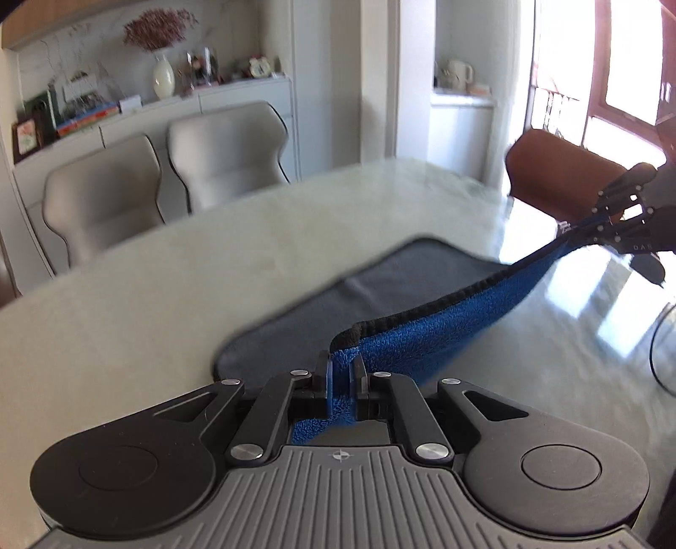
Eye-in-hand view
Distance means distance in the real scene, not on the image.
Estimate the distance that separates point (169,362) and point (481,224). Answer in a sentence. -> My estimate is 52.5 centimeters.
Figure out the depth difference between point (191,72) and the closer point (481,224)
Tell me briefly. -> 53.3 centimeters more distance.
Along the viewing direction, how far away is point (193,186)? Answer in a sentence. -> Point (193,186) sits about 99.2 centimeters away.
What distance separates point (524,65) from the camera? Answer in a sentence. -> It's 157.8 centimeters away.
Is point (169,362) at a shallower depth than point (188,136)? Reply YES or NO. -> YES.
